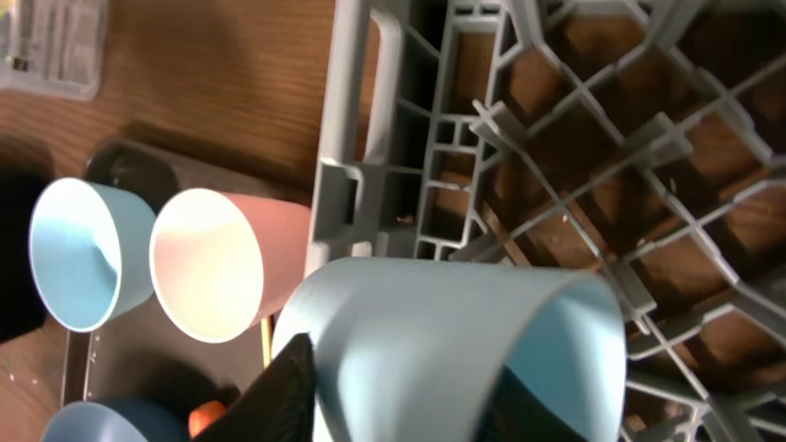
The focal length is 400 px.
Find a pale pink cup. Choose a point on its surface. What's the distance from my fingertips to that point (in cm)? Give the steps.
Where the fingertips would meet: at (388, 365), depth: about 9.5 cm
Pale pink cup: at (230, 237), depth: about 23.6 cm
Forward = object depth - fingertip depth = 23.6 - 9.5 = 14.1 cm
Right of the fingertips: about -9.4 cm
Down from the fingertips: about -2.4 cm
Straight-line distance = sqrt(forward^2 + right^2 + down^2) = sqrt(14.1^2 + (-9.4)^2 + (-2.4)^2) = 17.1 cm
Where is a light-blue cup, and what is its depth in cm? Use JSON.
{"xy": [91, 222], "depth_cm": 34.8}
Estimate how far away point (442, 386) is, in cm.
7.1
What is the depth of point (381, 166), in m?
0.18
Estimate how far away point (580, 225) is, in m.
0.19
